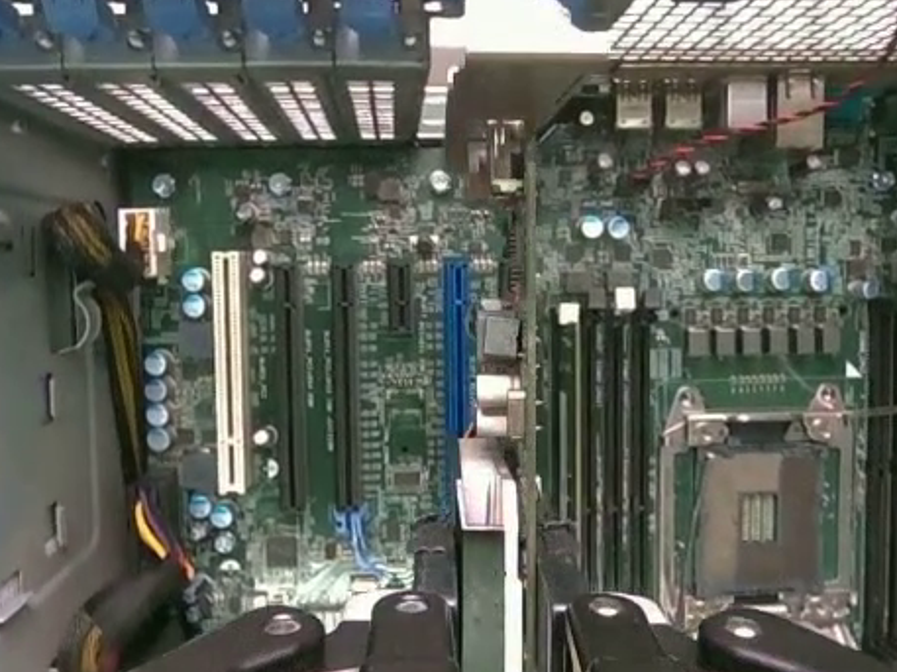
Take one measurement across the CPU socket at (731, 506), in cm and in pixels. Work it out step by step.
Physical span ≈ 7.7 cm
Edge pixels: (660, 508), (852, 505)
Apparent span = sqrt((852 - 660)^2 + (508 - 505)^2) = 192 px
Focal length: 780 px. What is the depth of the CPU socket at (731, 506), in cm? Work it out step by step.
Distance = focal length * physical span / apparent span = 780 * 7.7 / 192 = 31.3 cm
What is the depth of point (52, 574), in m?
0.23
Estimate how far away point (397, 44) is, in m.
0.18
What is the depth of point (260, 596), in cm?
28.6
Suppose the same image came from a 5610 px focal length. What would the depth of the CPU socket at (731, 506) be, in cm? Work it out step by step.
Distance = focal length * physical span / apparent span = 5610 * 7.7 / 192 = 225.0 cm
